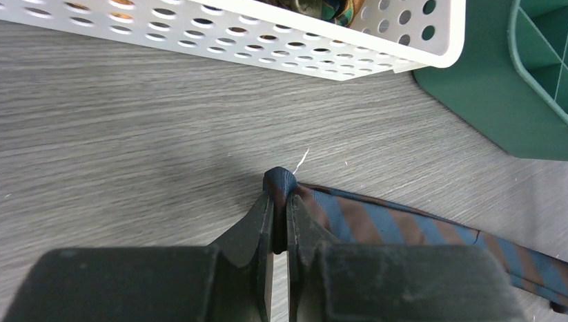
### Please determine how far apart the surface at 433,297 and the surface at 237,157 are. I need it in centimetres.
They're about 16.4 cm apart.

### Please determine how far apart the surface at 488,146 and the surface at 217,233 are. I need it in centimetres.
They're about 31.2 cm apart.

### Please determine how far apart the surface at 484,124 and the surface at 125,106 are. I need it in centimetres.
They're about 31.1 cm apart.

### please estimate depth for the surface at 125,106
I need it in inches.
Roughly 6.2 in.

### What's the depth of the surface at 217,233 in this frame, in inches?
Maybe 7.2 in.

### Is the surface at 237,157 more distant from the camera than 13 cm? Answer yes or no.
Yes.

